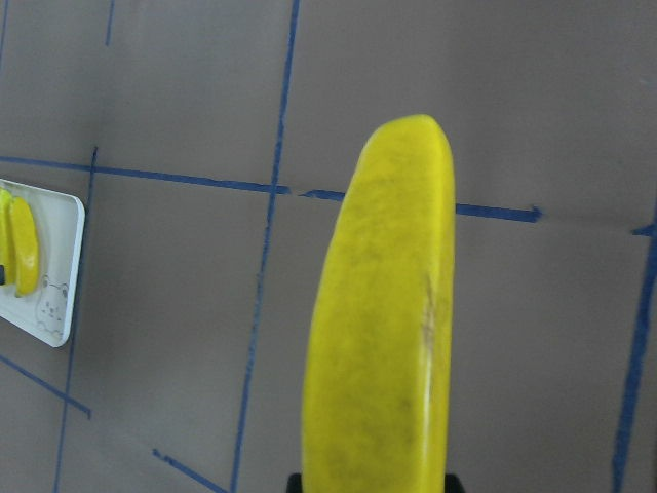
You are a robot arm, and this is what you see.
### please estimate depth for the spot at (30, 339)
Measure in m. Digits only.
0.896

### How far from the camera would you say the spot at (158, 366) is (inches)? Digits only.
27.3

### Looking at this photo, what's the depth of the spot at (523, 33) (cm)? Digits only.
43.4

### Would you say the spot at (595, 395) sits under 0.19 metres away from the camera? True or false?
False.

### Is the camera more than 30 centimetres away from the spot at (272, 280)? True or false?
True.

